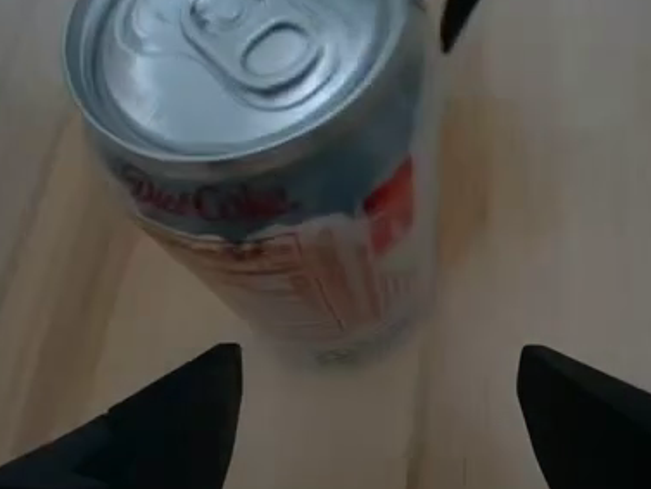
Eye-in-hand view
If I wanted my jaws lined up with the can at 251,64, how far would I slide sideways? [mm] Left: 23 mm
